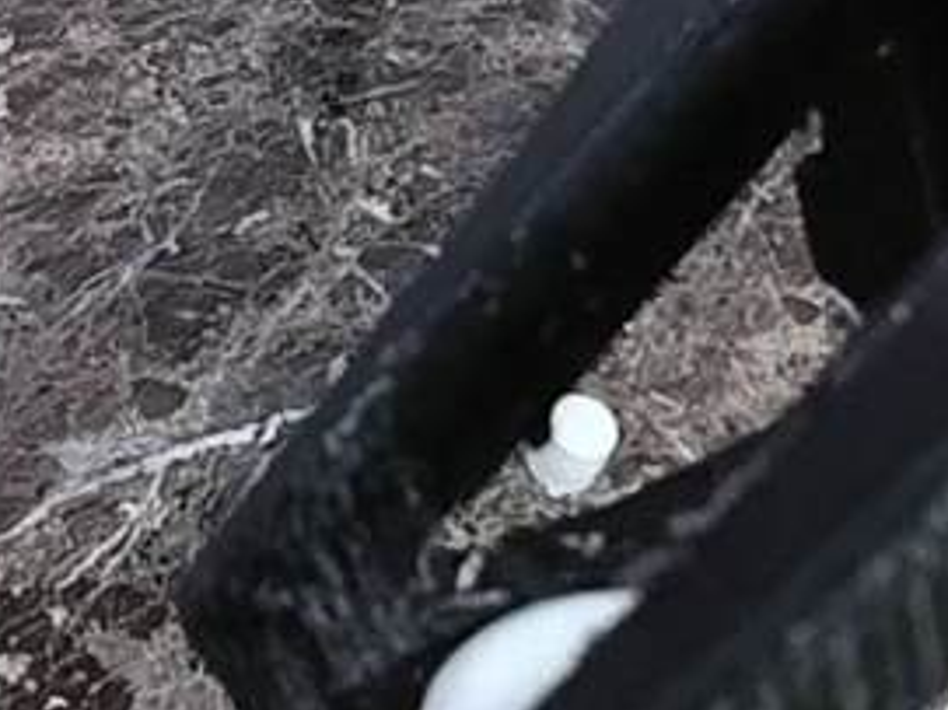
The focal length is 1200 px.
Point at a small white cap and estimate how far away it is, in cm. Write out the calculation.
Location: (571, 463)
Opposite edges: (547, 493), (600, 402)
Span in pixels = √((600 - 547)² + (493 - 402)²) = 105 px
Actual span ≈ 3.3 cm
Depth = focal length × actual span / span in pixels = 1200 × 3.3 / 105 = 37.7 cm
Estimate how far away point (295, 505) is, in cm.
7.2
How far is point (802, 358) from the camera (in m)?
0.454
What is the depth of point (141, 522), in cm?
32.4
